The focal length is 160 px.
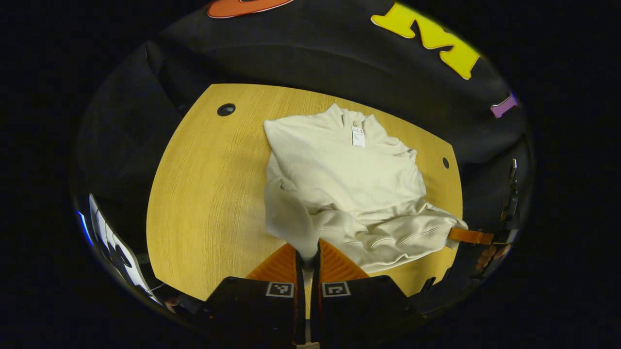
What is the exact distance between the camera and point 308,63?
52.2 cm

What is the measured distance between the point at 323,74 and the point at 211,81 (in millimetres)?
647

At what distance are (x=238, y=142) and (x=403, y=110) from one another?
84.6cm

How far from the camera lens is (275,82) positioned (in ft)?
2.15

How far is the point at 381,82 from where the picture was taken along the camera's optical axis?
1.842 ft

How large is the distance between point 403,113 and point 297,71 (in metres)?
0.63

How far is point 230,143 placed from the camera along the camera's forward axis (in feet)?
1.28

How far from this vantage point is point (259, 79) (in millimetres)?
635

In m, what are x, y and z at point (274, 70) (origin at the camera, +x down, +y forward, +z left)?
(-0.606, 0.568, 0.169)

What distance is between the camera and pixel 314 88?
0.69m

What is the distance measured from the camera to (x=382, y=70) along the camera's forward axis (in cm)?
49.1

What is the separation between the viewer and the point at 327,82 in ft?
2.07

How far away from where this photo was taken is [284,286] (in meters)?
0.07

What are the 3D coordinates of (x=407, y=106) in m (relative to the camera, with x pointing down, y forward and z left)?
(-0.454, 0.640, -0.541)

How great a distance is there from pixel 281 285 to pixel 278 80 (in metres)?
0.88

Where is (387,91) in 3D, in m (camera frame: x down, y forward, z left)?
(-0.506, 0.603, -0.399)

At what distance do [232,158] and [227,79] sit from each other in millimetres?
663
